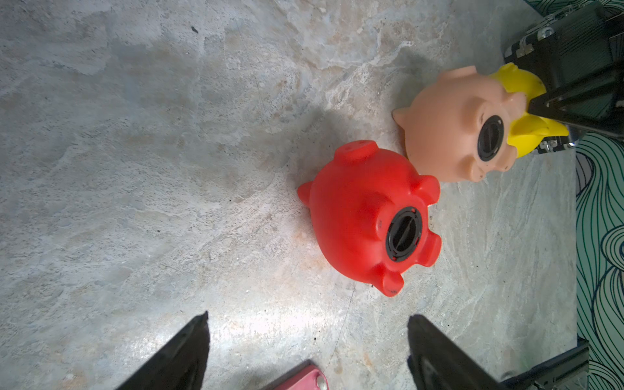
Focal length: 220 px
**Question:** Left/right offset of the black plug with respect to the end effector? Report lengths in mm. Roughly is fine. Use a full sentence.
**Answer:** Laterally, the black plug lies away from the gripper tips by 188 millimetres right.

**Question:** How much reach is still needed along the approach axis to get level with the black plug? Report lengths in mm. Roughly is fine. Use a full sentence.
**Answer:** The forward distance from the fingertips along the tool axis to the black plug is 164 millimetres.

